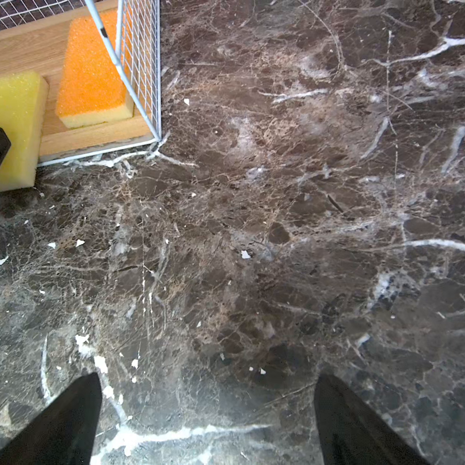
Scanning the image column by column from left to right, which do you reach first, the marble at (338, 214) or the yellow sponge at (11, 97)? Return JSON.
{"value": "the yellow sponge"}

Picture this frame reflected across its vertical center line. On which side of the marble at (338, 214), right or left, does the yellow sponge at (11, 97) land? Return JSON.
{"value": "right"}

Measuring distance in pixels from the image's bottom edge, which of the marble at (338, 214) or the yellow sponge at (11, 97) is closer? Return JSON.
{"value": "the marble"}

